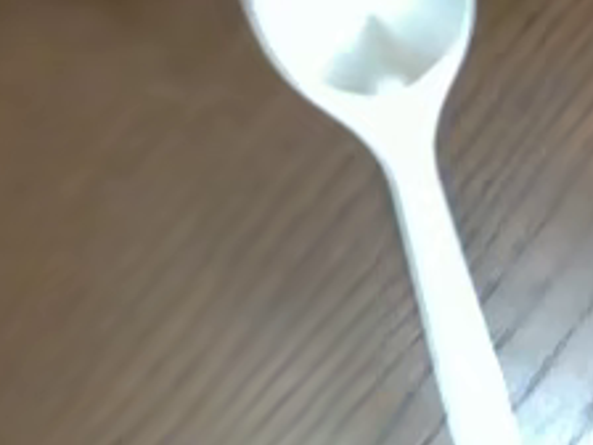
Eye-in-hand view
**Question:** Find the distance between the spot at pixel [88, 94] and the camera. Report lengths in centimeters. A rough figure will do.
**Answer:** Approximately 15 cm.

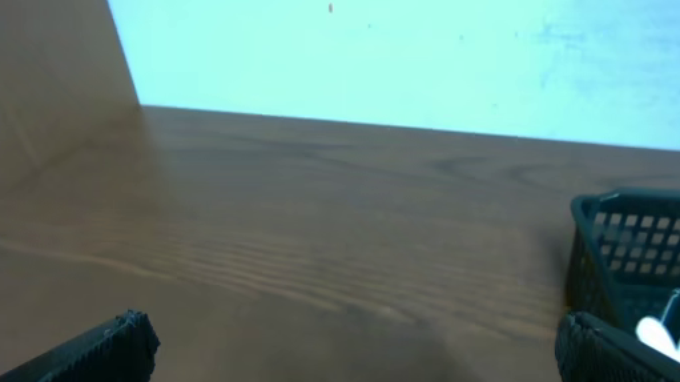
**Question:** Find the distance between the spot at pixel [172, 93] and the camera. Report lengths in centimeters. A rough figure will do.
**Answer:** Approximately 72 cm.

